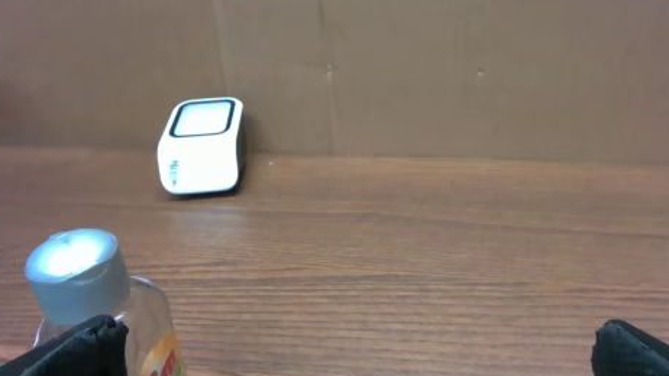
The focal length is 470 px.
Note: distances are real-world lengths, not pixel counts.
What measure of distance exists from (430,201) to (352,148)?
0.170 m

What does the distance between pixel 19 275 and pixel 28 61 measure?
16.06 inches

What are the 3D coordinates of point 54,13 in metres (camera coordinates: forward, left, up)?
(0.671, 0.389, 0.244)

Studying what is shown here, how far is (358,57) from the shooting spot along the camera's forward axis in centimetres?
59.1

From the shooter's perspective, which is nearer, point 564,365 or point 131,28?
point 564,365

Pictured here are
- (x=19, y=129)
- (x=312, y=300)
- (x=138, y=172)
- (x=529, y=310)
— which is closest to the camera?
(x=529, y=310)

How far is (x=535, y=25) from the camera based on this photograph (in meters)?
0.522

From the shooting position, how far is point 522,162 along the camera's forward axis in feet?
1.939

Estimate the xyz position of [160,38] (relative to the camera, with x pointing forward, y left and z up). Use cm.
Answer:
(64.9, 23.6, 20.5)

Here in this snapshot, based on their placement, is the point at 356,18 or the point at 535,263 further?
the point at 356,18

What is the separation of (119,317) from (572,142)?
1.819 feet

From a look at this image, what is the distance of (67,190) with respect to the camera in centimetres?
61.8

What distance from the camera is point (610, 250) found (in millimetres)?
412

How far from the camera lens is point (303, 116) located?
0.649 m

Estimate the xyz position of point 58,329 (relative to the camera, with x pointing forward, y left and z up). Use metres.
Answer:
(0.187, 0.104, -0.053)

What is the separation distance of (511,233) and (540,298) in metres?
0.096

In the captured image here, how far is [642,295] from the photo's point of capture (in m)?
0.358

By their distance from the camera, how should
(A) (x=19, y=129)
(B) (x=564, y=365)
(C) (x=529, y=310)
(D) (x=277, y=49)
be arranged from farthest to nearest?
(A) (x=19, y=129) → (D) (x=277, y=49) → (C) (x=529, y=310) → (B) (x=564, y=365)

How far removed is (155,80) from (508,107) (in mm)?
487

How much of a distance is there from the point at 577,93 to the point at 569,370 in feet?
1.200

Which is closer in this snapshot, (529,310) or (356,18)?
(529,310)

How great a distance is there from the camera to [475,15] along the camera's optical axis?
53.4 centimetres

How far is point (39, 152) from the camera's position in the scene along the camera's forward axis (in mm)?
751
